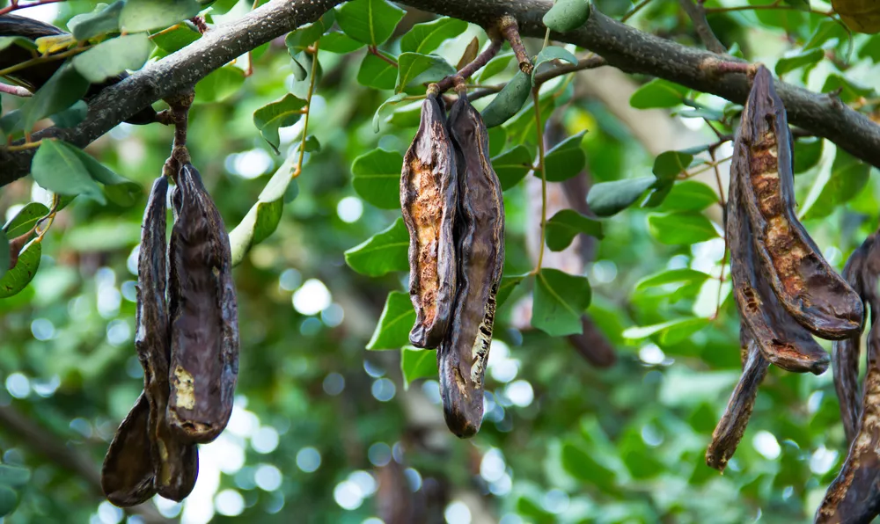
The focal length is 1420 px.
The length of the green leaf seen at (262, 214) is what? 5.9 centimetres
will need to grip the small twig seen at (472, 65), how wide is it 0.5 centimetres
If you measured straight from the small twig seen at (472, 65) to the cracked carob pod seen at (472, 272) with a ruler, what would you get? 9.4 centimetres
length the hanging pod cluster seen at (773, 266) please 16.2 centimetres
